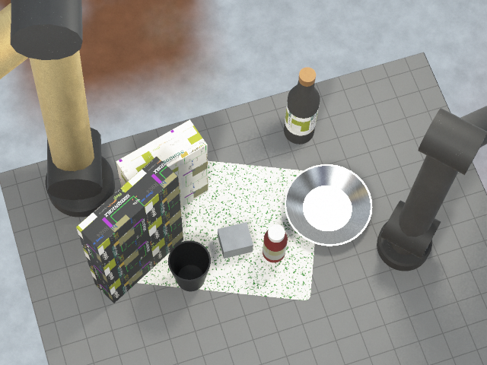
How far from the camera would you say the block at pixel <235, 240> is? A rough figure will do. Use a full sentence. The distance between the lens and the block at pixel <235, 240> is 7ft.
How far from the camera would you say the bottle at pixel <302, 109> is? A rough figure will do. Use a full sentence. The distance between the lens and the bottle at pixel <302, 109> is 7ft.
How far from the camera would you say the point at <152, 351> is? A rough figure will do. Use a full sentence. The distance between the lens and the point at <152, 351> is 7ft.
